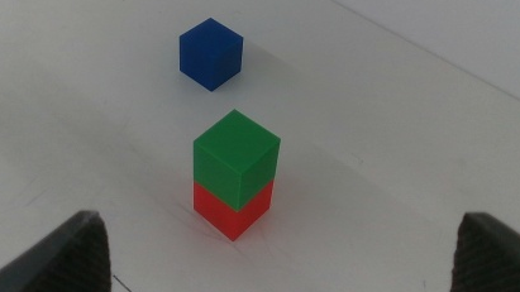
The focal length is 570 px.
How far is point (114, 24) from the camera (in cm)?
70.0
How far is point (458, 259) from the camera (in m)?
0.115
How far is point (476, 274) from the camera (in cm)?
10.6
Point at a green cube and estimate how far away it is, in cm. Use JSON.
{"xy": [237, 159], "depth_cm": 43.6}
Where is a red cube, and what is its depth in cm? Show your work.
Position in the image: (229, 214)
Edges: (196, 212), (267, 209)
Size in the image = √((267 - 196)² + (212 - 209)²) = 71 px
Physical size ≈ 6.3 cm
Distance = focal length × physical size / size in the image = 570 × 6.3 / 71 = 50.6 cm
